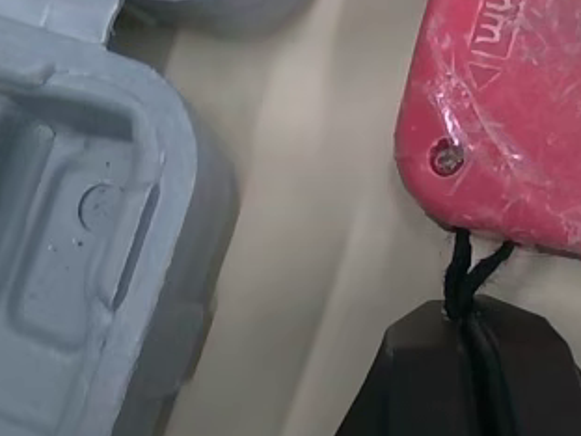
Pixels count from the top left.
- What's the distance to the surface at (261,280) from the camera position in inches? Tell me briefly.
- Somewhere near 4.2 inches.
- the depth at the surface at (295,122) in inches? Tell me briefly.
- That's 4.3 inches.
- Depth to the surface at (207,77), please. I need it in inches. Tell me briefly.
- About 4.6 inches.
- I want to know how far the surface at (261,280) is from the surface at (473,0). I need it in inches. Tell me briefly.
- About 1.9 inches apart.
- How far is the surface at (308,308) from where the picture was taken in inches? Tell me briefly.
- Around 4.1 inches.
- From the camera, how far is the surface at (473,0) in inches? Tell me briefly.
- 3.7 inches from the camera.
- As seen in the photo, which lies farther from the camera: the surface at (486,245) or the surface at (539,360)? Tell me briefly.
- It would be the surface at (486,245).
